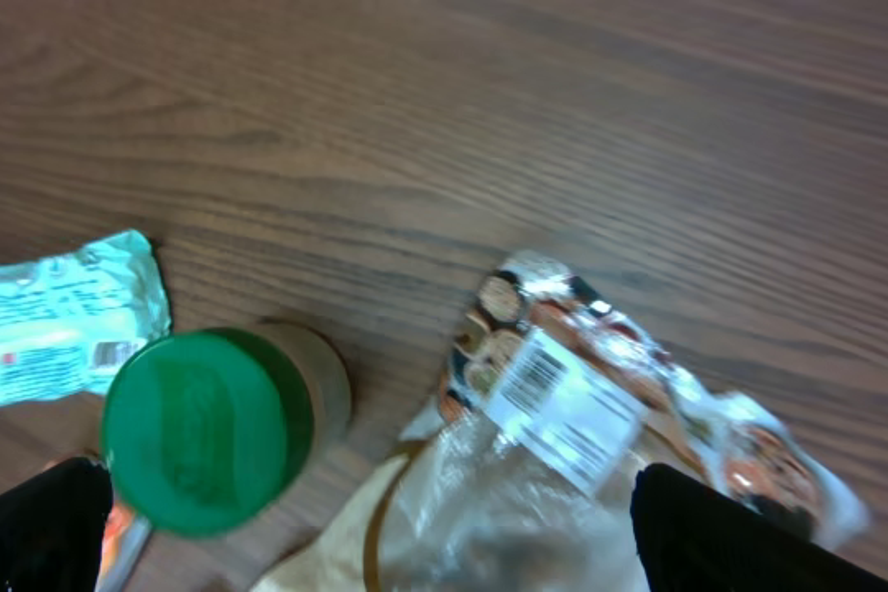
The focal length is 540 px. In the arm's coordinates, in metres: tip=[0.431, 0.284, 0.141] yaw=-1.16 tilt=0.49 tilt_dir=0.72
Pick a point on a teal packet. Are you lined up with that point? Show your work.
Teal packet: at (32, 328)
Spot straight below the gripper: (432, 387)
Error right in the image ~ -0.186 m
Error up in the image ~ 0.023 m
Image right, in the arm's axes = (cos(yaw), sin(yaw)) = (cos(-1.16), sin(-1.16)) = (0.399, -0.917)
Image up, in the arm's axes = (-sin(yaw), cos(yaw)) = (0.917, 0.399)
Move = error right * image right + error up * image up = -0.186 * (0.399, -0.917) + 0.023 * (0.917, 0.399) = (-0.053, 0.180) m
Target = tip + move = (0.431, 0.284) + (-0.053, 0.180) = (0.378, 0.464) m
Length of the move = sqrt((-0.053)**2 + 0.180**2) = 0.188 m
Lined up (within 0.02 m)? 0.188 >= 0.02, so no
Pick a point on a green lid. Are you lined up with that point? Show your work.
Green lid: at (208, 413)
Spot straight below the gripper: (432, 387)
Error right in the image ~ -0.064 m
Error up in the image ~ 0.000 m
Image right, in the arm's axes = (cos(yaw), sin(yaw)) = (cos(-1.16), sin(-1.16)) = (0.399, -0.917)
Image up, in the arm's axes = (-sin(yaw), cos(yaw)) = (0.917, 0.399)
Move = error right * image right + error up * image up = -0.064 * (0.399, -0.917) + 0.000 * (0.917, 0.399) = (-0.026, 0.059) m
Target = tip + move = (0.431, 0.284) + (-0.026, 0.059) = (0.405, 0.343) m
Length of the move = sqrt((-0.026)**2 + 0.059**2) = 0.064 m
Lined up (within 0.02 m)? 0.064 >= 0.02, so no
